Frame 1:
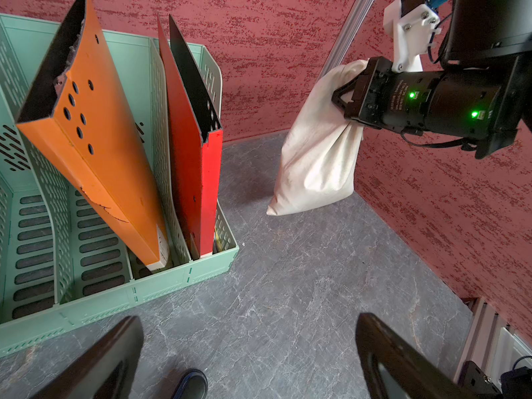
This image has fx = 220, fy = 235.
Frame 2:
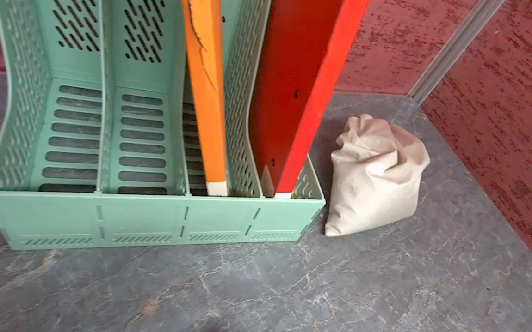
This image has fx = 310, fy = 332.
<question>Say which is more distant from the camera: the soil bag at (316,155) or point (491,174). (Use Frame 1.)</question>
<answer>Point (491,174).</answer>
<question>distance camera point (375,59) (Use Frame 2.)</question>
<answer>745 millimetres.</answer>
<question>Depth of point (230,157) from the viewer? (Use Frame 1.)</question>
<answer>636 millimetres.</answer>
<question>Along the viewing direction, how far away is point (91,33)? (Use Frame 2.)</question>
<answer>436 millimetres.</answer>
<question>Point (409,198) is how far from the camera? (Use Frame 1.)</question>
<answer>715 millimetres.</answer>
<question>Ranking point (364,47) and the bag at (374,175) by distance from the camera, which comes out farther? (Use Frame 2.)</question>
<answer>Point (364,47).</answer>
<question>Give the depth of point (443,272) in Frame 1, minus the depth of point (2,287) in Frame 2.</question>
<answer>424 millimetres.</answer>
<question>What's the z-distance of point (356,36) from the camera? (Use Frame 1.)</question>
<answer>689 millimetres.</answer>
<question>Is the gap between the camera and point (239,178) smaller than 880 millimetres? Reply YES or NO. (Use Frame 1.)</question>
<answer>YES.</answer>
